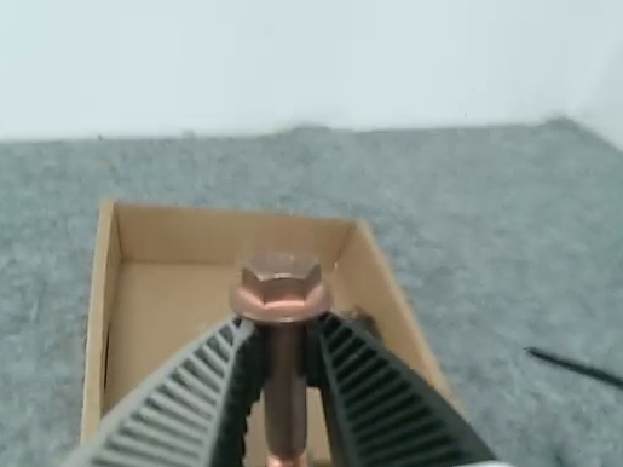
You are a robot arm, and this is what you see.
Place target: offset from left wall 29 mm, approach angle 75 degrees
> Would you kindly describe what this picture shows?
A gripper with dark ribbed fingers holds a copper-coloured hex-head bolt above an open tan box on a grey, carpet-like surface.
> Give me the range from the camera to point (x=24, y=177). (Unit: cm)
approximately 36.5 cm
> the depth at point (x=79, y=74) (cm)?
approximately 39.5 cm
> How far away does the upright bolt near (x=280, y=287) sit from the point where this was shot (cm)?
approximately 10.3 cm
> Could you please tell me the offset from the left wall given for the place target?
The offset from the left wall is 29 mm.
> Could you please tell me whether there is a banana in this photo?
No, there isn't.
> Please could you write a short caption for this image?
A robot gripper holding a coppery bolt over a tan box.
